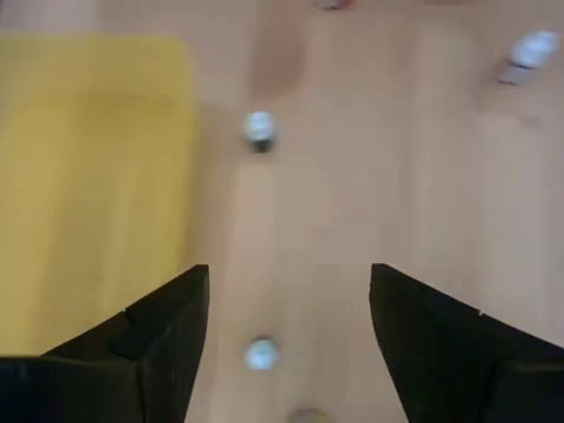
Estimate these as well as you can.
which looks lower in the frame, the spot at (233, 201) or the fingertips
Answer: the fingertips
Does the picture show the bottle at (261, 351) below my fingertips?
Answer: yes
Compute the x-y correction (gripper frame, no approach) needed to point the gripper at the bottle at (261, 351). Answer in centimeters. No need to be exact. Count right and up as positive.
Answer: [-1, -13]
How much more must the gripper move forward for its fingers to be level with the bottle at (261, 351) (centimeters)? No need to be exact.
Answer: 12
